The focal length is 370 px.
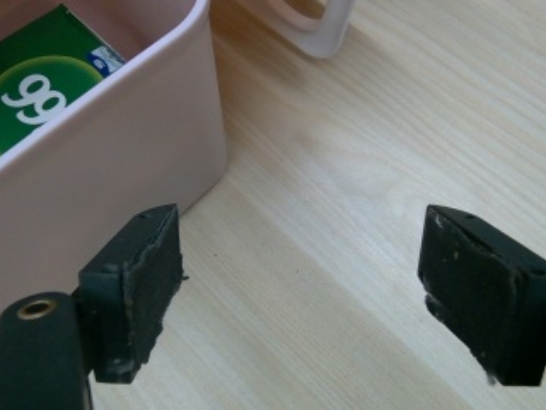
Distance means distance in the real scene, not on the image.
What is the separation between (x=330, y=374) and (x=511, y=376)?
13.6cm

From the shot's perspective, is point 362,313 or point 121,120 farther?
point 362,313

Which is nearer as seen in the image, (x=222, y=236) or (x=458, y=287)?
(x=458, y=287)

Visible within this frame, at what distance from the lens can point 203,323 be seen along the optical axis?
0.654ft

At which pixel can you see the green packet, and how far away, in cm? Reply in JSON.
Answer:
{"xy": [17, 94], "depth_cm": 15.3}

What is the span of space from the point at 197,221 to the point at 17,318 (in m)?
0.158

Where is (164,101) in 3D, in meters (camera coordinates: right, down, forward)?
(-0.036, -0.035, 0.124)

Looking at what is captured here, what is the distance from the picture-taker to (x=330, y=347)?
7.79 inches

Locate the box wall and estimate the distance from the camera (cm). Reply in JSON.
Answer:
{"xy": [77, 197], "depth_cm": 12.3}

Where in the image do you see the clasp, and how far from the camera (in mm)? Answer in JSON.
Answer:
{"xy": [316, 26], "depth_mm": 221}

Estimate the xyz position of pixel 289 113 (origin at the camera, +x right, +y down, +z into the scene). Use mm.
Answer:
(11, -60, 243)

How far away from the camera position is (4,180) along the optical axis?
0.093 m

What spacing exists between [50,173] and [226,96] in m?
0.157

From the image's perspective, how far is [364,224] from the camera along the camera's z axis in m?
0.220

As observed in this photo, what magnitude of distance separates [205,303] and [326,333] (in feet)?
0.222

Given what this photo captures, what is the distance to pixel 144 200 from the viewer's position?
0.537 ft

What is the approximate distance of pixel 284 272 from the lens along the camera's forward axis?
0.688 feet

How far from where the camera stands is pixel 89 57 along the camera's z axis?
0.527 ft

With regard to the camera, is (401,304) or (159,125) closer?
(159,125)

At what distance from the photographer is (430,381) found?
194mm
